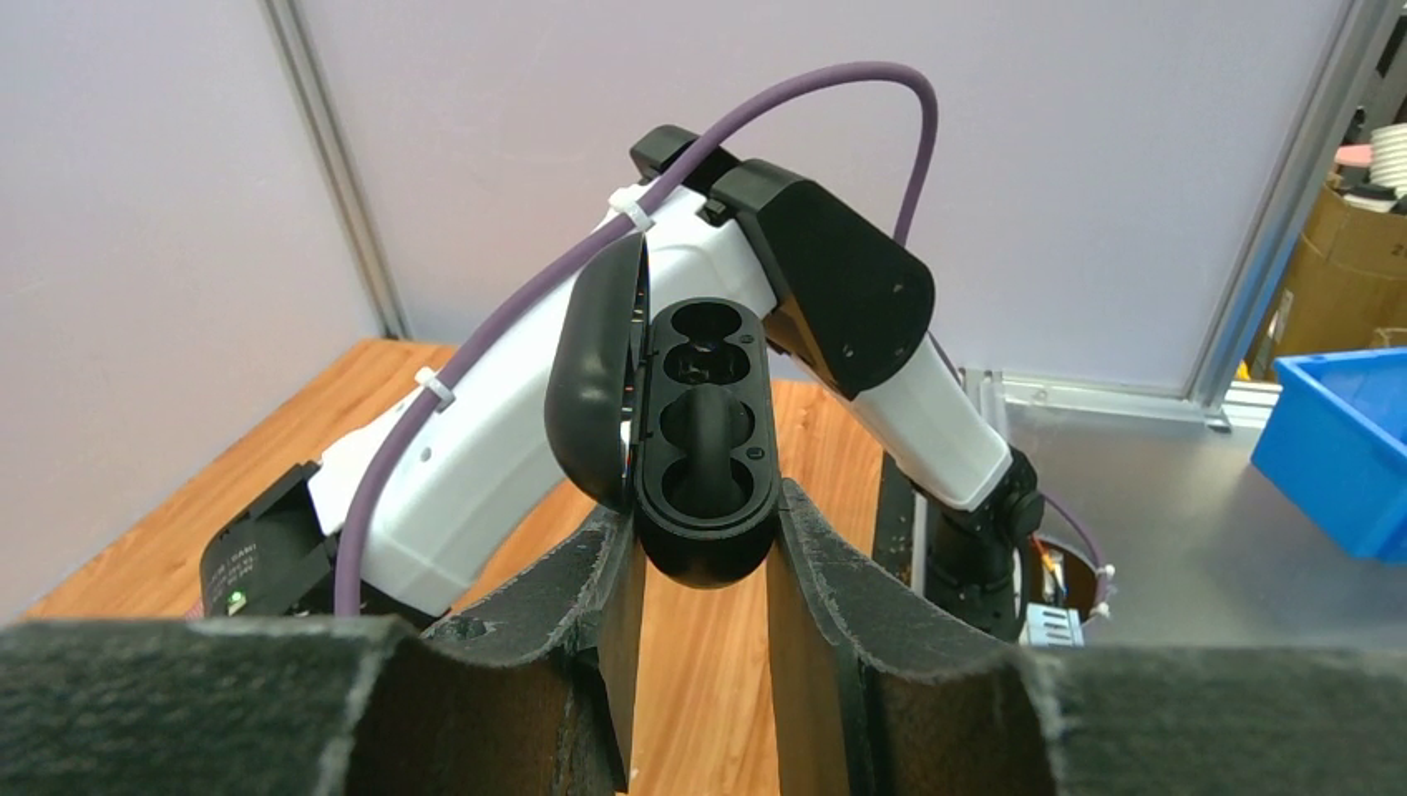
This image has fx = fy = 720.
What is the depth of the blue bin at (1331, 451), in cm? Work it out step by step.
Actual span ~ 15.6 cm
Opposite edges: (1329, 355), (1329, 533)
Apparent span = 533 - 355 = 178 px
Distance = focal length * actual span / apparent span = 720 * 15.6 / 178 = 63.1 cm
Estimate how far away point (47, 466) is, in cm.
62.6
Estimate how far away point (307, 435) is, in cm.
80.5
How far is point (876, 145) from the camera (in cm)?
72.7
